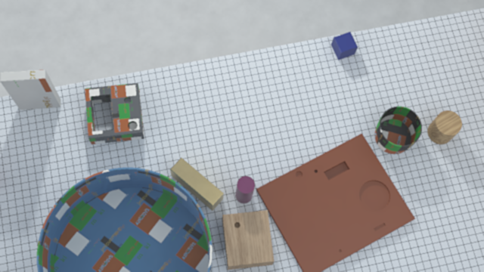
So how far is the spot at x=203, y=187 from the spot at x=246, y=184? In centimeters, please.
7.2
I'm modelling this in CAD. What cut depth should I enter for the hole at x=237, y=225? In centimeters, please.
1.1
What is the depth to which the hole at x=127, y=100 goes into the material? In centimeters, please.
0.5
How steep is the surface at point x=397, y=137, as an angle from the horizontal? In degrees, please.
0
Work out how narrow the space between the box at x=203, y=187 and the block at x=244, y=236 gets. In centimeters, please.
2.1
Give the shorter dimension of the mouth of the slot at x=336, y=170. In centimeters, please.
1.6
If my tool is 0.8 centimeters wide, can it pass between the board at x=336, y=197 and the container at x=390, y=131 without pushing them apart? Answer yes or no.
Yes.
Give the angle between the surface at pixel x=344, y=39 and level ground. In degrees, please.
0
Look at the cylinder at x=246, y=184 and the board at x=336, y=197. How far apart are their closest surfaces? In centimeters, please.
0.8
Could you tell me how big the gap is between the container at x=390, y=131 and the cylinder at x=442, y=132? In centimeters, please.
2.4
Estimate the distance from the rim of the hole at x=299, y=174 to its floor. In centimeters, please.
0.4
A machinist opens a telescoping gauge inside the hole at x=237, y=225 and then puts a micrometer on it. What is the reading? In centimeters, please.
0.9
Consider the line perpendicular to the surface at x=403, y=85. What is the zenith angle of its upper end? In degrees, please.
0
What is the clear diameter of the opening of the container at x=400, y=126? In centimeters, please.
6.6
